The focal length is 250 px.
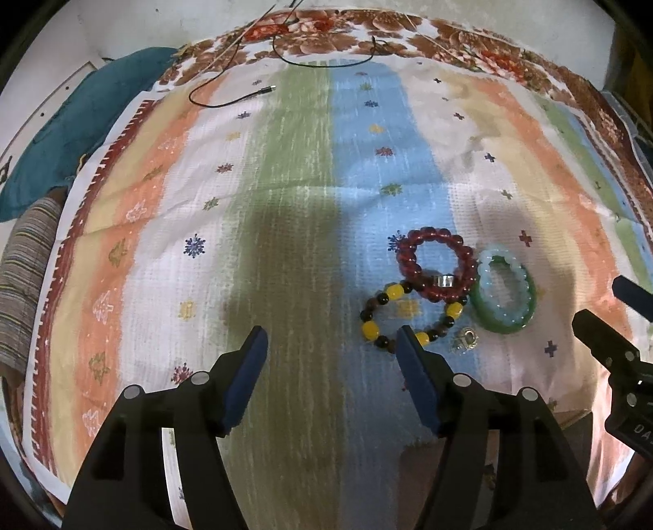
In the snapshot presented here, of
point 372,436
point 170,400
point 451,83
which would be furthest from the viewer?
point 451,83

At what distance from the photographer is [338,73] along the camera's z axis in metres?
0.355

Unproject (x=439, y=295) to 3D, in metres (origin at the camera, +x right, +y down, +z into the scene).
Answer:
(0.083, 0.020, 0.179)

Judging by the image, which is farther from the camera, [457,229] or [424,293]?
[457,229]

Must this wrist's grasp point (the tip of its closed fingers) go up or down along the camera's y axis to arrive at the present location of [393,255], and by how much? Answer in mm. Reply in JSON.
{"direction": "up", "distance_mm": 47}

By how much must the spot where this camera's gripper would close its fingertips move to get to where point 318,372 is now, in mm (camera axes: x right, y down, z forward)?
(-9, 40, 39)

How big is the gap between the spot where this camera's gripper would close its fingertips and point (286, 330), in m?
0.064

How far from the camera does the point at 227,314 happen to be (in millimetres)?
188

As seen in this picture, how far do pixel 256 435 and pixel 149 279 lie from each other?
6.90 inches

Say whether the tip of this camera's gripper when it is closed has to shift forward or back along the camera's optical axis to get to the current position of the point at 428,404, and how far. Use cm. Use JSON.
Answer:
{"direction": "back", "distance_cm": 5.8}

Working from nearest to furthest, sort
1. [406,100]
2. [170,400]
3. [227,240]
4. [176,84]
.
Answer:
[170,400] → [227,240] → [406,100] → [176,84]

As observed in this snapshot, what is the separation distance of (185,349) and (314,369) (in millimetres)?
110

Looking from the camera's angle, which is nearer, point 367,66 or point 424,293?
point 424,293

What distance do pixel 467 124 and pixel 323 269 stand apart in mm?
316

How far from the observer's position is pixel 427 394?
7.5 centimetres

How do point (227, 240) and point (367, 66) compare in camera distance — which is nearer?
point (227, 240)

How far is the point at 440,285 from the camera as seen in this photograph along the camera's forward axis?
0.178 meters

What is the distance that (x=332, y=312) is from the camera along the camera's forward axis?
0.623 feet

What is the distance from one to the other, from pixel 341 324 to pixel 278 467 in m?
0.122

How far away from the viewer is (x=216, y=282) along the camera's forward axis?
0.199 meters

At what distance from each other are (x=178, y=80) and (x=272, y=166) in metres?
0.536

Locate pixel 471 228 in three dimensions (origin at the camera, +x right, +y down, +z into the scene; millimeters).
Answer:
(136, -39, 213)

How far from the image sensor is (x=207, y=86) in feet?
1.224

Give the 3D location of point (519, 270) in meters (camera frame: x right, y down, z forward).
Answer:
(0.174, 0.001, 0.184)

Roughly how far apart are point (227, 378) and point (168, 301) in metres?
0.161

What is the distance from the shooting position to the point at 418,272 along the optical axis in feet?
0.635

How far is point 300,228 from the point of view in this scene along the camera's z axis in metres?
0.221
